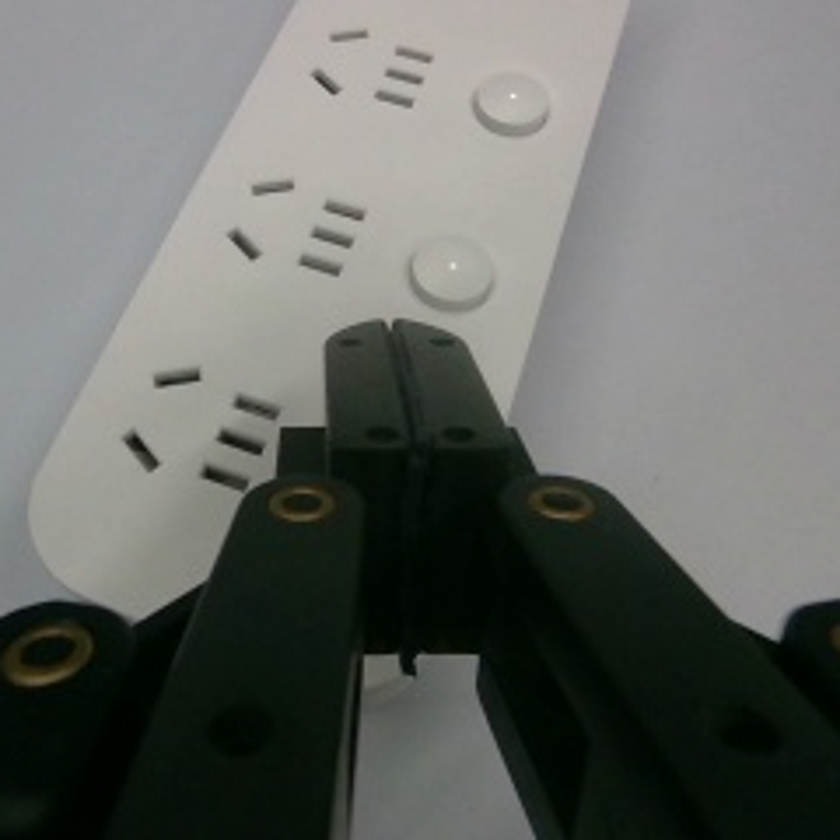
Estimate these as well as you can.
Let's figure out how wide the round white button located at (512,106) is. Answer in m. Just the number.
0.015
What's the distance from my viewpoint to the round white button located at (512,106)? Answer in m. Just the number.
0.153
